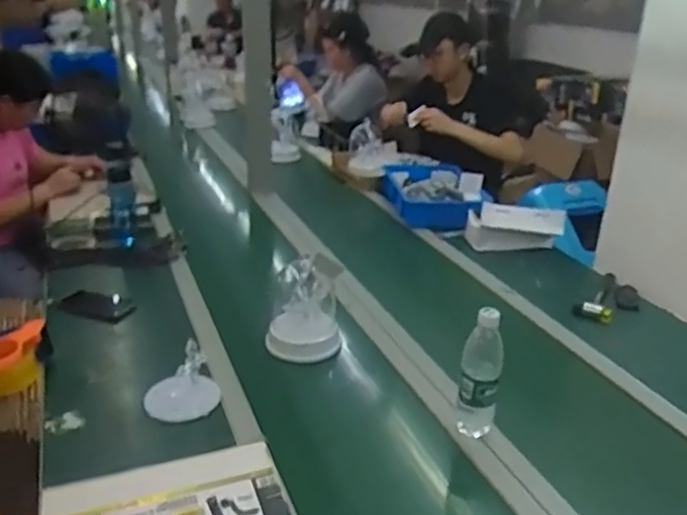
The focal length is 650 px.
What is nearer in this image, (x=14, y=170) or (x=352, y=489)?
(x=352, y=489)

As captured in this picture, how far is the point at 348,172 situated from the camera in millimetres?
2555

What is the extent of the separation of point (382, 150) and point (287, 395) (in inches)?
55.50

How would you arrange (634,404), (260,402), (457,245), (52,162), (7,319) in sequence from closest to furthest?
1. (634,404)
2. (260,402)
3. (7,319)
4. (457,245)
5. (52,162)

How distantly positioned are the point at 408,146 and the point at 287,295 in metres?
1.358

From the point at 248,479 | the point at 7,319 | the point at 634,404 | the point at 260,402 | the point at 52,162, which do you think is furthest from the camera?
the point at 52,162

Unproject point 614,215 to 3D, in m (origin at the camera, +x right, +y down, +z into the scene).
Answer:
(0.707, -0.109, 1.705)

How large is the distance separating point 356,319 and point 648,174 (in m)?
0.857

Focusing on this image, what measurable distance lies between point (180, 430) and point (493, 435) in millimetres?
546

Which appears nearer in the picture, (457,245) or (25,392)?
(25,392)

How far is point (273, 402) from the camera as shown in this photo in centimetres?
134.9

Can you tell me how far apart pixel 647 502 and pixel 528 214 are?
0.881m

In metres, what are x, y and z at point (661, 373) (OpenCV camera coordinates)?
(0.664, 0.242, 1.368)

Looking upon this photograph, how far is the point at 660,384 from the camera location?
1.355m

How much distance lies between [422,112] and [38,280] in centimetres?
150.5

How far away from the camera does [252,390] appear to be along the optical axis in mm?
1361

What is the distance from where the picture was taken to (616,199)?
1687 millimetres

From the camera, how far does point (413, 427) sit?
1.222 metres

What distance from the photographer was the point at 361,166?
100.15 inches

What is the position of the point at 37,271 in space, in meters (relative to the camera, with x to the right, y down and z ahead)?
(-0.848, 0.038, 1.817)

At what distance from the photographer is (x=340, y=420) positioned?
4.253 feet

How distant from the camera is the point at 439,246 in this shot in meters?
1.908

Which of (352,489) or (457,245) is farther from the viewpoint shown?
(457,245)
